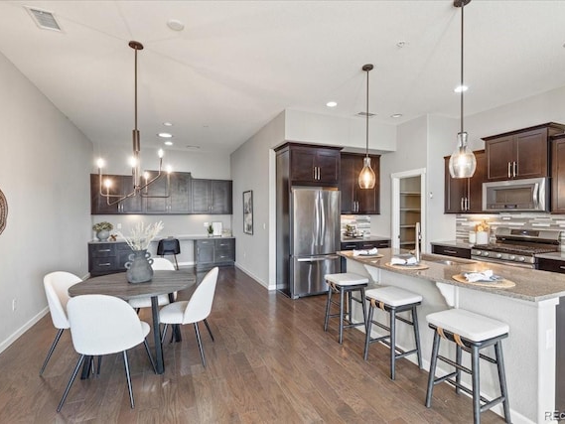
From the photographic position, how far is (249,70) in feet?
11.0

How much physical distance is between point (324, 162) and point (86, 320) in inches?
155

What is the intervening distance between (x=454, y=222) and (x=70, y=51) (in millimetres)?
5641

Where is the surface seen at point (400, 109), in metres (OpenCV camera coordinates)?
(1.84, -1.59, 4.67)

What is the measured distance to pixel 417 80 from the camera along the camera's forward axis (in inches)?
143

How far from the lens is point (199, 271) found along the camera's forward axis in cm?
705

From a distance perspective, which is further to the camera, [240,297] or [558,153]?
[240,297]

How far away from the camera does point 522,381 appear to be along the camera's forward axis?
1926mm

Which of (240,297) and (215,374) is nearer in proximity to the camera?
(215,374)

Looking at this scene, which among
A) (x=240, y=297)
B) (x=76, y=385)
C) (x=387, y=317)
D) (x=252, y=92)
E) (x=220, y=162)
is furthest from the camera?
(x=220, y=162)

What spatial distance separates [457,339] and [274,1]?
106 inches

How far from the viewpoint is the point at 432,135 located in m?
4.91

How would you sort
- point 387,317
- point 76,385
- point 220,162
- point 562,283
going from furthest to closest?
point 220,162 → point 387,317 → point 76,385 → point 562,283

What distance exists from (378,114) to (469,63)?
181 cm

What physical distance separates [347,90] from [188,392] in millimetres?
3717

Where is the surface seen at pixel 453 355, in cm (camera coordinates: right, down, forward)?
(140, 118, 244)

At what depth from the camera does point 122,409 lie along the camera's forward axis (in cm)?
220

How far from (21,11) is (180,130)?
3356 mm

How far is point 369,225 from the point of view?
20.8ft

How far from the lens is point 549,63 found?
3.13m

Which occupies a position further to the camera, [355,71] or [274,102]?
[274,102]

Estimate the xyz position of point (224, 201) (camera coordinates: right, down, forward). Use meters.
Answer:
(-1.47, -0.28, 7.83)

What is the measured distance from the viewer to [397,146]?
557 centimetres
